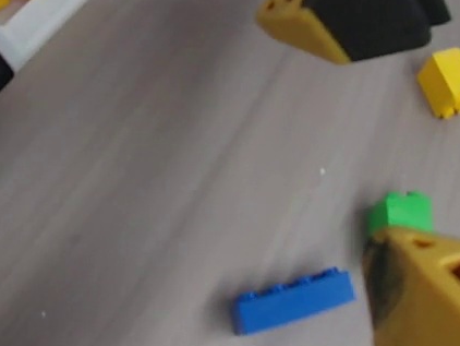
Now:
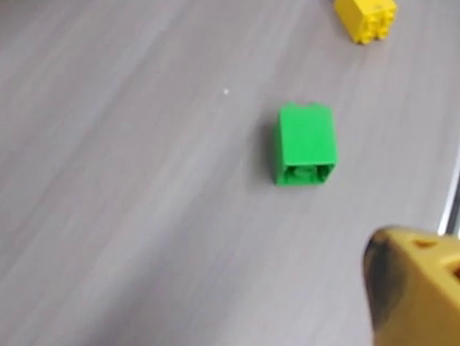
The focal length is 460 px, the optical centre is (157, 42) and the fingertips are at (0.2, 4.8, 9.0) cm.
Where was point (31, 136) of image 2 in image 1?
[115, 221]
